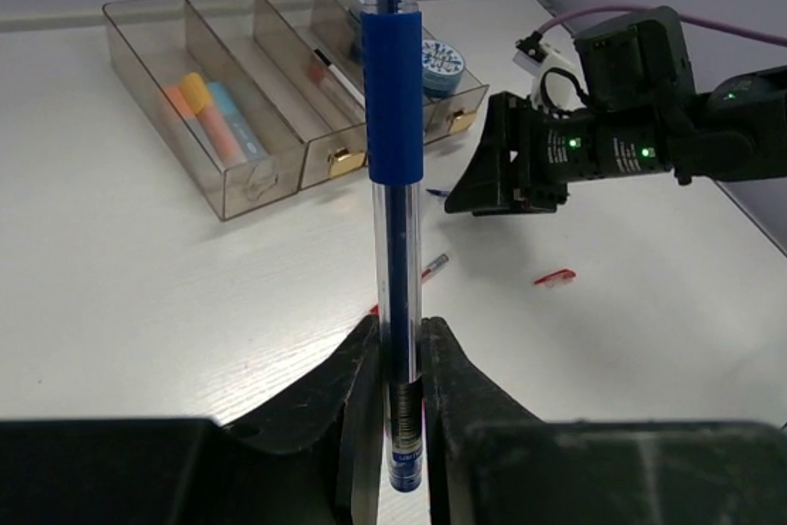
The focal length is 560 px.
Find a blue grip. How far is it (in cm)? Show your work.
Position in the image: (391, 36)
Endpoints: (392, 14), (392, 184)
Apparent span = 184 - 14 = 170 px
Real span ≈ 2.8 cm
Distance from the camera = focal length · real span / apparent span = 560 · 2.8 / 170 = 9.2 cm
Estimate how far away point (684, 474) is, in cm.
3.2
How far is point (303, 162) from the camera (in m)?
0.489
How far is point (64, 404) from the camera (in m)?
0.364
